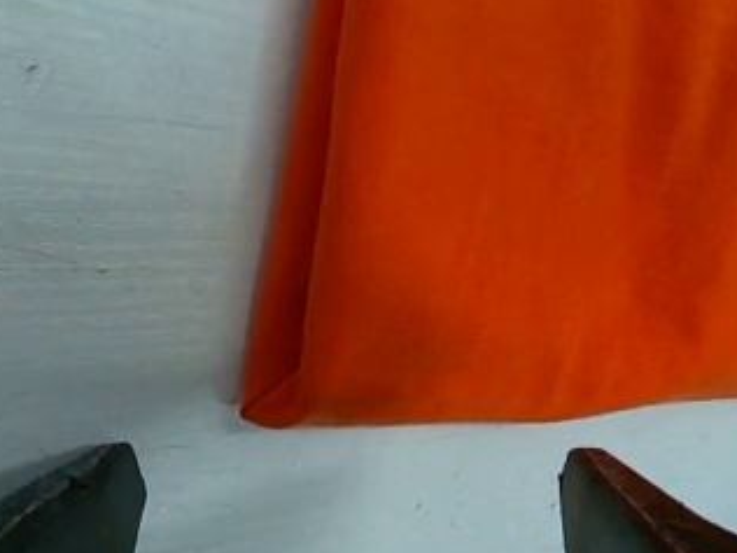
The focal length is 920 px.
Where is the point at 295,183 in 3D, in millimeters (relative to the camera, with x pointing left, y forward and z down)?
(12, 154, -15)

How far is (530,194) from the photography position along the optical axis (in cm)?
17.4

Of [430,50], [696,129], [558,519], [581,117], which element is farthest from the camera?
[558,519]

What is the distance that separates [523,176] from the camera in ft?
0.56

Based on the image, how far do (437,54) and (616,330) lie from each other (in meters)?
0.08

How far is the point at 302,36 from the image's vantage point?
149mm

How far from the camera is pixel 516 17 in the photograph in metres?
0.16

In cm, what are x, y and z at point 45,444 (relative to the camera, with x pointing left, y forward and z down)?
(5.1, 14.2, 2.6)

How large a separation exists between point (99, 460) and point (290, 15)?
7.4 cm

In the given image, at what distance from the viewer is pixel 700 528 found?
4.03 inches

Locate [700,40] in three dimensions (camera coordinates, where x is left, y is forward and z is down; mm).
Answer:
(-68, 192, -48)

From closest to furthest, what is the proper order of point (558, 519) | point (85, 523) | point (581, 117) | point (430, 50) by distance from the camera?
1. point (85, 523)
2. point (430, 50)
3. point (581, 117)
4. point (558, 519)

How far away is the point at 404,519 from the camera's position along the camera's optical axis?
196mm

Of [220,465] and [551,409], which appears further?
[551,409]

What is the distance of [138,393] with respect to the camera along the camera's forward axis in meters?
0.15

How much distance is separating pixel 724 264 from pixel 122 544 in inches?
5.77

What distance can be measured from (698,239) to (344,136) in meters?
0.10

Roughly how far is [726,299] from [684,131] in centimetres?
4.4

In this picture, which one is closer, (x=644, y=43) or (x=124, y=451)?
(x=124, y=451)

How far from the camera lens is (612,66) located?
18.0 centimetres

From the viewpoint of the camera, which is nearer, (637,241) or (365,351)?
(365,351)

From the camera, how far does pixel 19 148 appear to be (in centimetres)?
12.8

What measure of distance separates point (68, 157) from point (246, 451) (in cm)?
6.2
